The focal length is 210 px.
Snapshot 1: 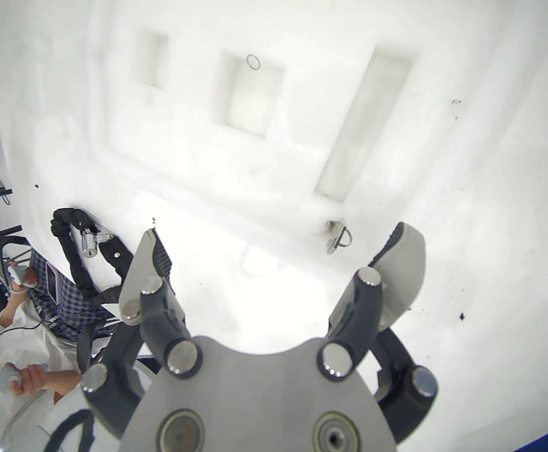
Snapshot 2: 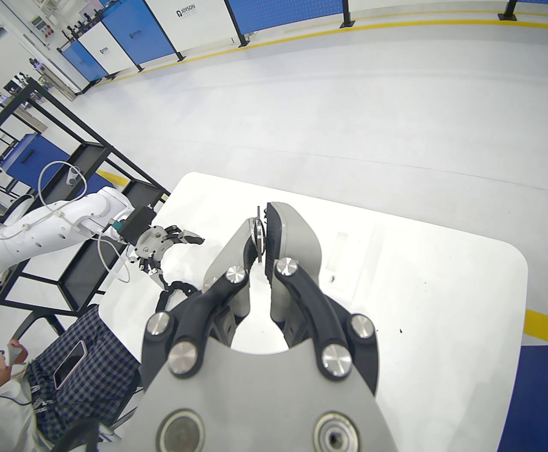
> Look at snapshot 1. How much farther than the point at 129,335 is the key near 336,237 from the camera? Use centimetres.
Along the optical axis, the key near 336,237 is offset behind the point at 129,335 by 6.9 cm.
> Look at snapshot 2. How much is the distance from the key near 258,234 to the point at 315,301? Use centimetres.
From the key near 258,234 to the point at 315,301 it is 5.1 cm.
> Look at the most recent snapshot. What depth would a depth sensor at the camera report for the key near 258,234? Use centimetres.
In camera coordinates, the key near 258,234 has a depth of 11.2 cm.
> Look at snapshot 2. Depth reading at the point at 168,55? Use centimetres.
The z-distance from the camera to the point at 168,55 is 356.2 cm.
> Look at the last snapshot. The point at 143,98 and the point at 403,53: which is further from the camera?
Looking at the point at 143,98 and the point at 403,53, the one further back is the point at 143,98.
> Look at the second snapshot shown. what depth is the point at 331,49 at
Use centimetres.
Measured from the camera, the point at 331,49 is 205.1 cm away.
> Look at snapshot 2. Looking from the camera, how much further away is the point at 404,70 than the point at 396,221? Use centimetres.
The additional distance from the camera to the point at 404,70, beyond the point at 396,221, is 110.0 cm.
